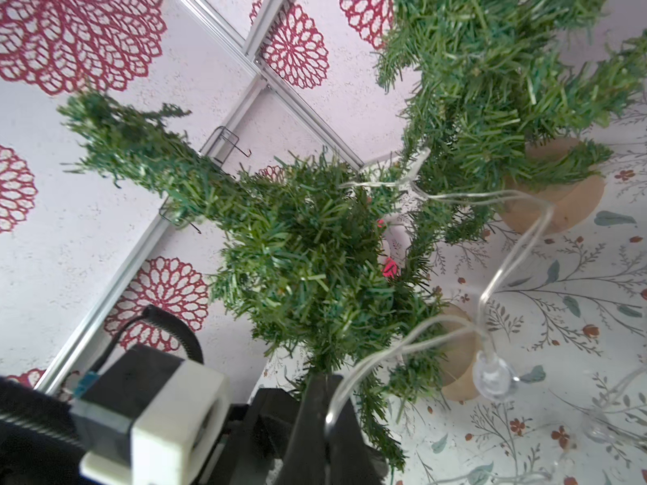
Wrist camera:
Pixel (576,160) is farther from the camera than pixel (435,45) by eight centimetres.
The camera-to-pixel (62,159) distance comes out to fifty-four centimetres.
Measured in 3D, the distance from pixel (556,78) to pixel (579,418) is twenty-six centimetres.
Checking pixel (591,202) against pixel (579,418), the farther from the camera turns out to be pixel (591,202).
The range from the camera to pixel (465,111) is twenty-four centimetres.
